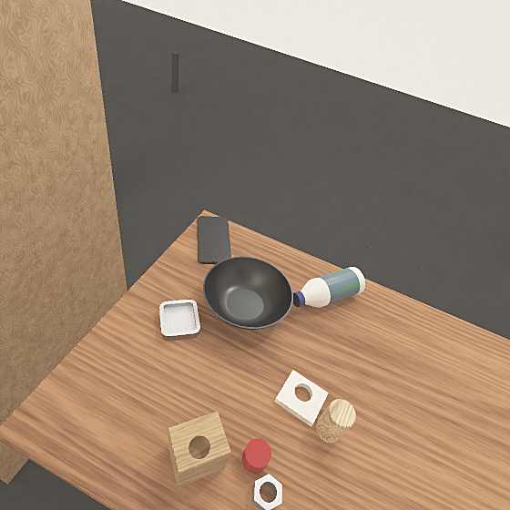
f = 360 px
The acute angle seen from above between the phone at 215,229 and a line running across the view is 84°.
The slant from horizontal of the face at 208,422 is 0°.
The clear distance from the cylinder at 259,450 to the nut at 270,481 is 10mm.
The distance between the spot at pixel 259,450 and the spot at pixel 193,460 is 108mm.
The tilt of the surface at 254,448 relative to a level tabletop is 0°.
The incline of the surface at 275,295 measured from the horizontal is 44°.
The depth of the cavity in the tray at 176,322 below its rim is 10mm.
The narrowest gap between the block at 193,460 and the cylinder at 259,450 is 27mm.
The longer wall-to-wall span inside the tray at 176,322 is 63mm.
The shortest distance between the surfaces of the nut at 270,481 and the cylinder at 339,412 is 101mm.
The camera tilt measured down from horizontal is 45°.
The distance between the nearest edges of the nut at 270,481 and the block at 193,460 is 45mm.
